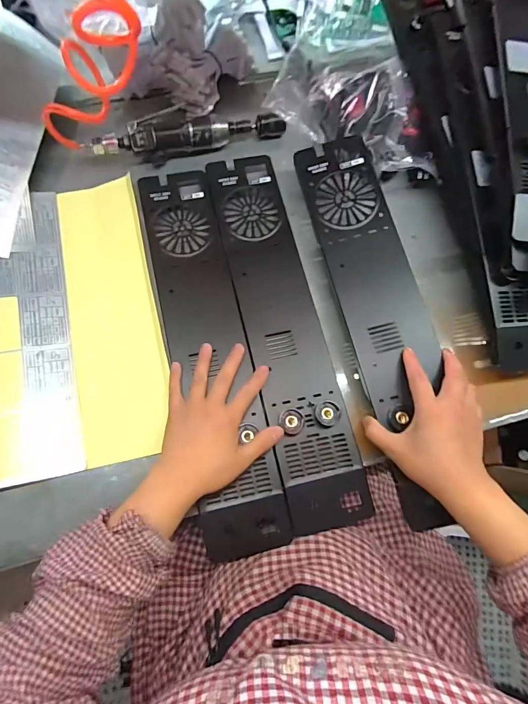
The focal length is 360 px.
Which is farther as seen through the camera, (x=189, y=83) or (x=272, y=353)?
(x=189, y=83)

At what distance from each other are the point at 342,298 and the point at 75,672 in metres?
0.45

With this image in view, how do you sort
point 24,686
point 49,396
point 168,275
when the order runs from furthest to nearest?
point 168,275, point 49,396, point 24,686

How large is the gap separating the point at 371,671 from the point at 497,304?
0.42 meters

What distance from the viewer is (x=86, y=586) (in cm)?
28.3

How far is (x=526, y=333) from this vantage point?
47.4cm

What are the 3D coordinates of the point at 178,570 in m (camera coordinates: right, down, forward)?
(-0.110, 0.278, 0.445)

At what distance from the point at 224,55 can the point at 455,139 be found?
353 millimetres

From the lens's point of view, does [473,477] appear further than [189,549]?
No

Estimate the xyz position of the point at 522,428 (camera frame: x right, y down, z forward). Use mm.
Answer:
(698, 212, 1039)

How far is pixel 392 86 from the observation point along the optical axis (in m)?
0.51

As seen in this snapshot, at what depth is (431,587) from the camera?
16.53 inches

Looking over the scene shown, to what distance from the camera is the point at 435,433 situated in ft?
1.26

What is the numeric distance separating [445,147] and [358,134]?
12.0 centimetres

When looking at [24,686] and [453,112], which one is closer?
[24,686]

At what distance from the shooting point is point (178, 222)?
496 millimetres

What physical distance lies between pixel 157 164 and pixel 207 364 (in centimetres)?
31.8

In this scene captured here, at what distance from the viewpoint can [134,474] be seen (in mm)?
404

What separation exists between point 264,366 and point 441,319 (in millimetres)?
283

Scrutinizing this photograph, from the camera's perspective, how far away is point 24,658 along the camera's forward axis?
0.25 metres

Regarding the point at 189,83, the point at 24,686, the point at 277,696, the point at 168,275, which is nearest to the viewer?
the point at 277,696

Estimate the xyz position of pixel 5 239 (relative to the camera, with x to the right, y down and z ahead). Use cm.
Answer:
(-33.0, -14.3, 44.7)

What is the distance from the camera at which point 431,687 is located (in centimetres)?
22.3
